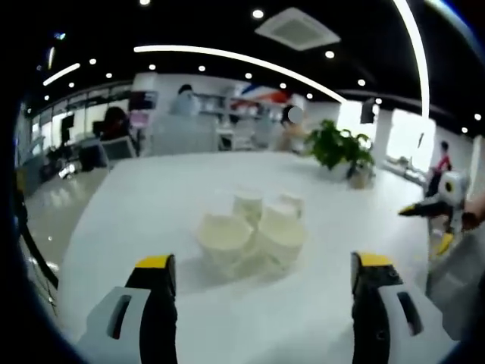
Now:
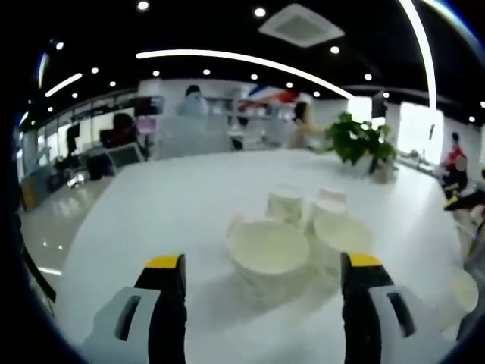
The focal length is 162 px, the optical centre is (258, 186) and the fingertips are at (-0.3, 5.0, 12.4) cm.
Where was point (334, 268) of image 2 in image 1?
[277, 257]
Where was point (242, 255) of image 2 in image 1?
[206, 240]
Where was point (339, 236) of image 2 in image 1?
[281, 234]
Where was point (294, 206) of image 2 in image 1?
[254, 206]
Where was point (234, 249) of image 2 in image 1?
[201, 236]
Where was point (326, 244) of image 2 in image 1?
[271, 239]
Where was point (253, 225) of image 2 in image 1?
[217, 218]
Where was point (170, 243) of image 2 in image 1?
[159, 232]
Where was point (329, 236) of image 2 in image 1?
[273, 234]
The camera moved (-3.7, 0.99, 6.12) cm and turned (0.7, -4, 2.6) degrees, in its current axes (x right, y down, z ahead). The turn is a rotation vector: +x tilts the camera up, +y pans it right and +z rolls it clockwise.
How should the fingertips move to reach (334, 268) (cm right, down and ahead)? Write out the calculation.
Same point in image 1: (277, 257)
Lens distortion: too large to triangulate
Depth by eye ~ 14.1 cm
Right of the camera ~ 8.0 cm
Down from the camera ~ 8.6 cm
Offset = (right, down, depth) - fingertips = (8.0, 8.6, 14.1) - (-0.3, 5.0, 12.4) = (8.3, 3.6, 1.7) cm
Would closing now pinch that exact spot? no
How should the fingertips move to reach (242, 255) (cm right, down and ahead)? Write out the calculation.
Same point in image 1: (206, 240)
Lens distortion: too large to triangulate
Depth by eye ~ 13.3 cm
Right of the camera ~ -1.5 cm
Down from the camera ~ 6.0 cm
Offset = (right, down, depth) - fingertips = (-1.5, 6.0, 13.3) - (-0.3, 5.0, 12.4) = (-1.2, 1.0, 0.9) cm
Would closing now pinch that exact spot? maybe
